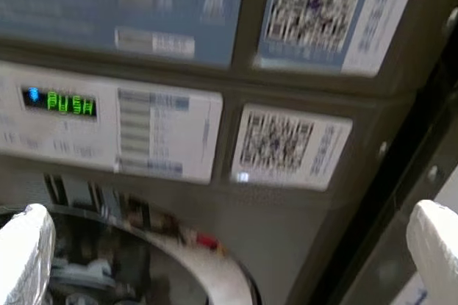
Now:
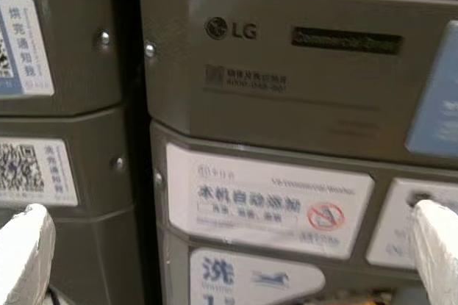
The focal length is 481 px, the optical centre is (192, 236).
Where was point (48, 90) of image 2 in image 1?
[372, 70]
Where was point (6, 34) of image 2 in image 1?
[362, 2]
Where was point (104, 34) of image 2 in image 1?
[451, 16]
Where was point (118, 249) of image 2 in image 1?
[332, 234]
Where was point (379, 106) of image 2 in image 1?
out of view
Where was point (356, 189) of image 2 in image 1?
out of view
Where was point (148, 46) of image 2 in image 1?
out of view
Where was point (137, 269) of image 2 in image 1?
[333, 253]
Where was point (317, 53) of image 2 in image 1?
out of view
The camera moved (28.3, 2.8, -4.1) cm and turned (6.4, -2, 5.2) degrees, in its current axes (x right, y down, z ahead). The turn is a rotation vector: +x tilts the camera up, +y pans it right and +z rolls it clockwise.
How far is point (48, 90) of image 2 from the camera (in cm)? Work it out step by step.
Match in image 1: (372, 70)
Lens distortion: small
Without the rotation = (372, 70) rotated by (-6.4, 2, -5.2) degrees = (372, 110)
Disparity in x = 372 - 48 = 324 px
Pixels from centre = 372 - 192 = 180 px
Depth = (focal length * move right - pixels from centre * move ahead) / disparity = (481 * 28.3 - 180 * (-4.1)) / 324 = (13612.3 - (-738)) / 324 = 14350.3 / 324 = 44.3 cm
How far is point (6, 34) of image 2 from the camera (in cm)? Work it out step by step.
Match in image 1: (362, 2)
Lens distortion: small
Without the rotation = (362, 2) rotated by (-6.4, 2, -5.2) degrees = (354, 49)
Disparity in x = 354 - 6 = 348 px
Pixels from centre = 354 - 192 = 162 px
Depth = (focal length * move right - pixels from centre * move ahead) / disparity = (481 * 28.3 - 162 * (-4.1)) / 348 = (13612.3 - (-664.2)) / 348 = 14276.5 / 348 = 41.0 cm
